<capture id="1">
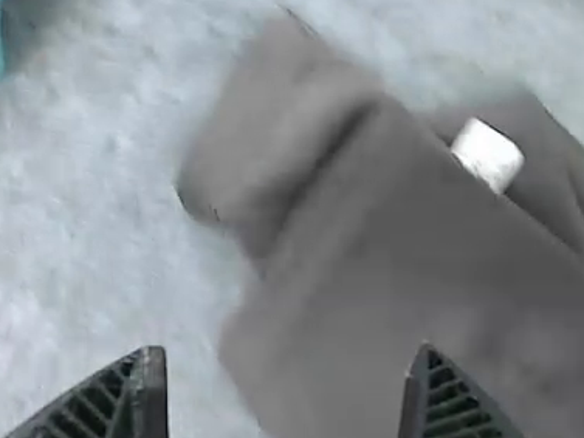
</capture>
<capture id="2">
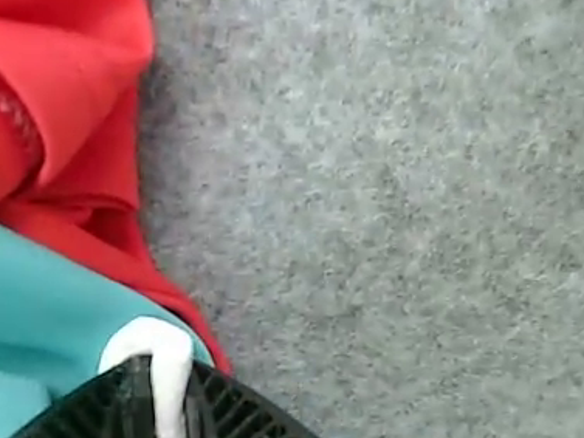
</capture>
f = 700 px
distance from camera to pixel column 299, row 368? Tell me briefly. 14.3 cm or so.
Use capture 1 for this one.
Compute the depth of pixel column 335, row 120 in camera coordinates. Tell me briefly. About 22.5 cm.
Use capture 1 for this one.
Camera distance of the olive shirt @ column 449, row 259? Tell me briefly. That's 23.6 cm.
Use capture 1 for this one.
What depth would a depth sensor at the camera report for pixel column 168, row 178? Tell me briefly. It's about 21.8 cm away.
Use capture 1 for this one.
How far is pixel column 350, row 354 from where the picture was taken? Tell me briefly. The depth is 23.5 cm.
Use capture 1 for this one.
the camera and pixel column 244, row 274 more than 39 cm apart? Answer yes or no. No.
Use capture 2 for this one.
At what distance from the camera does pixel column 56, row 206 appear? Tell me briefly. Pixel column 56, row 206 sits about 11.3 cm away.
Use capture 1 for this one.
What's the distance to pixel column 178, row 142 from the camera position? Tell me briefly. Estimated at 21.8 cm.
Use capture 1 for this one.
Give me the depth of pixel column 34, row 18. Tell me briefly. It's about 20.6 cm away.
